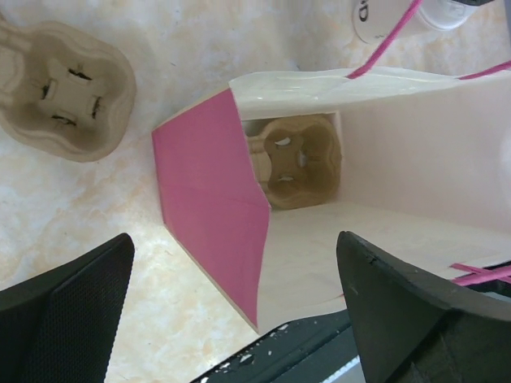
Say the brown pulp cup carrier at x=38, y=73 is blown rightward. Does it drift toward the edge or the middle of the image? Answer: the middle
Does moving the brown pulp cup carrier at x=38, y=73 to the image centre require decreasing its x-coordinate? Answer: no
